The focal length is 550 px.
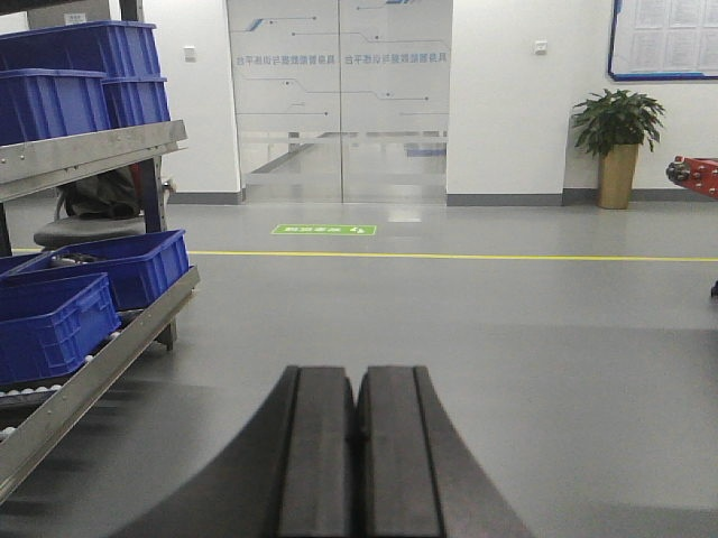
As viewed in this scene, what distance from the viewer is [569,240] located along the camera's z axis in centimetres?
353.8

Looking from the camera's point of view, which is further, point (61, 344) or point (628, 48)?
point (628, 48)

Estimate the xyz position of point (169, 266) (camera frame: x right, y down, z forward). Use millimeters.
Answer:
(-592, 86, 1916)

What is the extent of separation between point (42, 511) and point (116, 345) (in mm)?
423

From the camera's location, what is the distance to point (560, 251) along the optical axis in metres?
3.322

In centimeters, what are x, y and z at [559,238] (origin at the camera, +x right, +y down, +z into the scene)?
(140.4, -1.9, 360.2)

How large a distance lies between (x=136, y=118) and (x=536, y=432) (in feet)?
4.955

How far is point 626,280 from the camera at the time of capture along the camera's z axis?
9.208ft

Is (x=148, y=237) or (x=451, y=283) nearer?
(x=148, y=237)

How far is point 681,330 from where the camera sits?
2.256 metres

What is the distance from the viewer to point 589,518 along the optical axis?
1295 millimetres

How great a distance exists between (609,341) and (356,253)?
155.4cm

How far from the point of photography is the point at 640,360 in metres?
2.018

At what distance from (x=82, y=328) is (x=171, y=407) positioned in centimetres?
52.7

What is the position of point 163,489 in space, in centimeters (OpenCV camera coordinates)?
(-45.6, 63.4, 142.6)

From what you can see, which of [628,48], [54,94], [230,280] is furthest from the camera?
[628,48]

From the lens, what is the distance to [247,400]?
1811mm

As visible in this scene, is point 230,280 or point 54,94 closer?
point 54,94

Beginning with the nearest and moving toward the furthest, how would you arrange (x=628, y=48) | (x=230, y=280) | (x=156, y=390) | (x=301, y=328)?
(x=156, y=390) < (x=301, y=328) < (x=230, y=280) < (x=628, y=48)

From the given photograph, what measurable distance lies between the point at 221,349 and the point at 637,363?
1.541 m

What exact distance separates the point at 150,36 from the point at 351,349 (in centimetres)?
131.3

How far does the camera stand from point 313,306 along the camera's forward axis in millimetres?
2566

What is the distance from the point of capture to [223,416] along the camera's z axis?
5.667 ft
